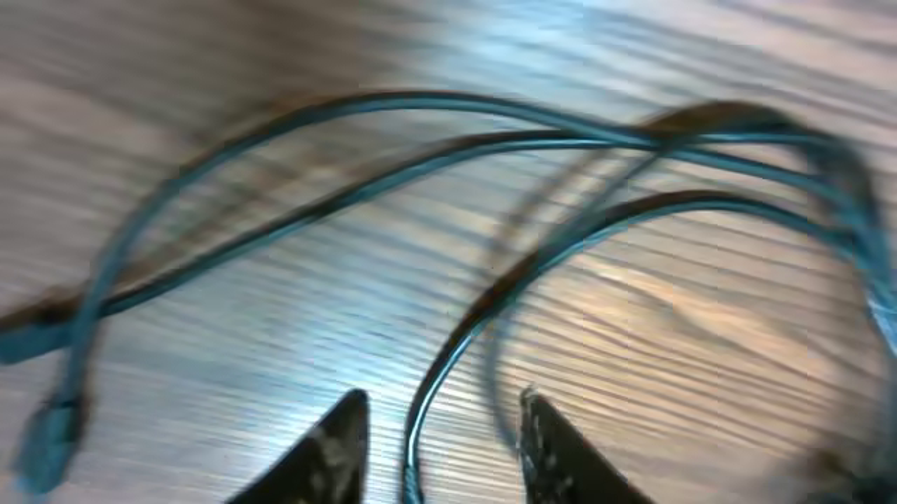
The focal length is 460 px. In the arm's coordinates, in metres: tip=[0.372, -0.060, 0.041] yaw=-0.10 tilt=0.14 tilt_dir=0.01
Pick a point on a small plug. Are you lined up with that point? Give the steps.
Small plug: at (51, 440)
Going straight down, the gripper lands at: (424, 295)
Error right in the image ≈ -0.121 m
Error up in the image ≈ -0.046 m
Image right, in the arm's axes = (cos(yaw), sin(yaw)) = (cos(-0.10), sin(-0.10)) = (0.995, -0.100)
Image up, in the arm's axes = (-sin(yaw), cos(yaw)) = (0.100, 0.995)
Move = error right × image right + error up × image up = -0.121 × (0.995, -0.100) + (-0.046) × (0.100, 0.995) = (-0.125, -0.034) m
Goal = tip + move = (0.372, -0.060) + (-0.125, -0.034) = (0.247, -0.094) m
Length of the move = √((-0.125)² + (-0.034)²) = 0.130 m
Lined up (within 0.02 m)? 0.130 ≥ 0.02, so no
